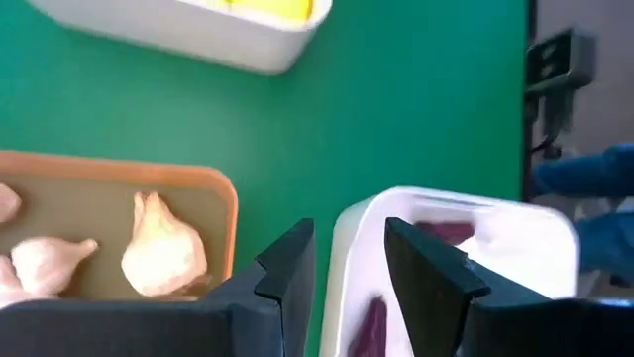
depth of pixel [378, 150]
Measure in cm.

26.2 cm

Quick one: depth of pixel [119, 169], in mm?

199 mm

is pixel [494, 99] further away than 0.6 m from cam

no

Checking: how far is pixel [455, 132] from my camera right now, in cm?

27.9 cm

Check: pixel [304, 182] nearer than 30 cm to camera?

yes

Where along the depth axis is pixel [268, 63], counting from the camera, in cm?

22.2 cm

